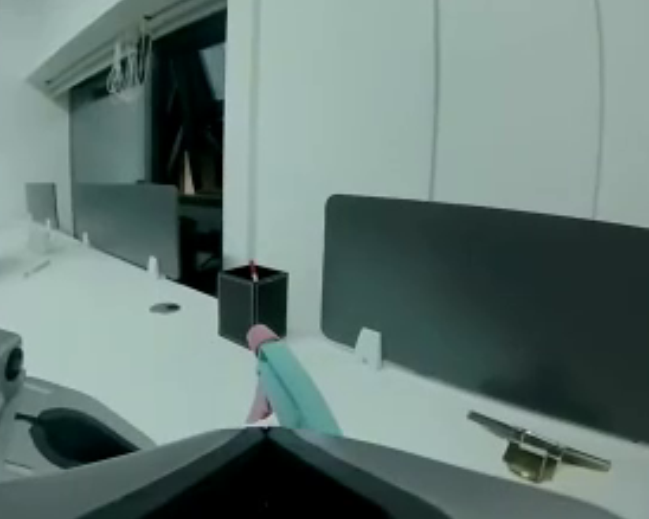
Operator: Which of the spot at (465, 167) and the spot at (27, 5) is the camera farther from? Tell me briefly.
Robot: The spot at (27, 5).
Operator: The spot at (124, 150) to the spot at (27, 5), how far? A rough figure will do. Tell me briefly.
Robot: ~59 inches
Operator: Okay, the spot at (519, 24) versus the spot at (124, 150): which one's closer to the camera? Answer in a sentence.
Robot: It's the spot at (519, 24).
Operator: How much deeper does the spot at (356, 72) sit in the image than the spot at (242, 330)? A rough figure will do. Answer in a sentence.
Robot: My estimate is 7 inches.
